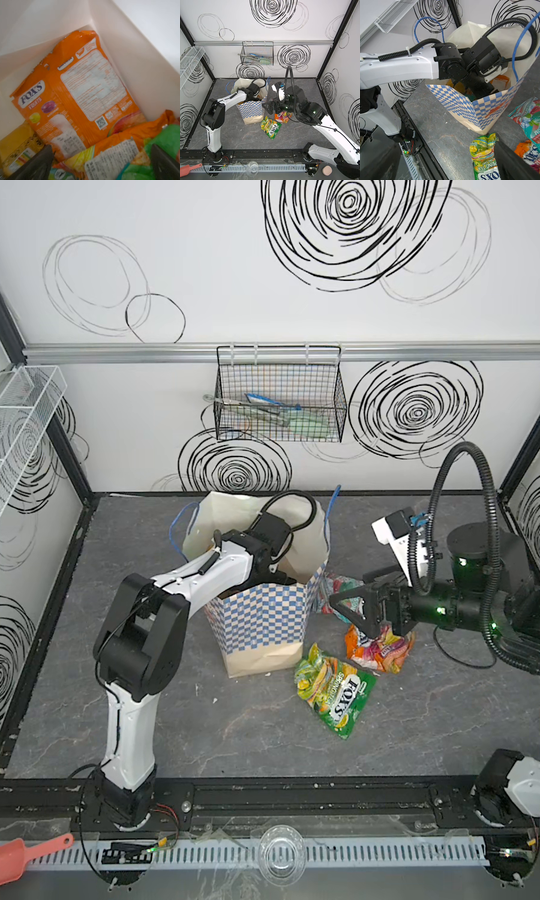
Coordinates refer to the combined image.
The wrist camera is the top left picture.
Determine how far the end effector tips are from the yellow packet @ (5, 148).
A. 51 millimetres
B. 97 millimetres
B

